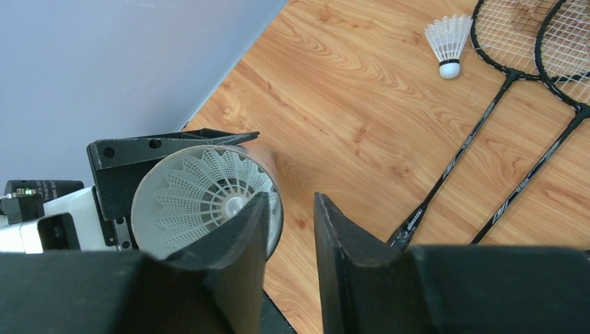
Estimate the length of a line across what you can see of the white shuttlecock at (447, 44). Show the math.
Real span: about 5.2 cm
Edges: (426, 39), (462, 48)
Apparent span = sqrt((462 - 426)^2 + (48 - 39)^2) = 37 px
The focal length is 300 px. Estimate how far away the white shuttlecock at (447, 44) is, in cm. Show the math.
Distance = focal length * real span / apparent span = 300 * 5.2 / 37 = 42.2 cm
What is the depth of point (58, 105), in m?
0.513
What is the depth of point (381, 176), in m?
0.441
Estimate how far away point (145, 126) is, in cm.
65.1
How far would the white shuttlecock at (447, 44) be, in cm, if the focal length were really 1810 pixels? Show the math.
Distance = focal length * real span / apparent span = 1810 * 5.2 / 37 = 254.4 cm
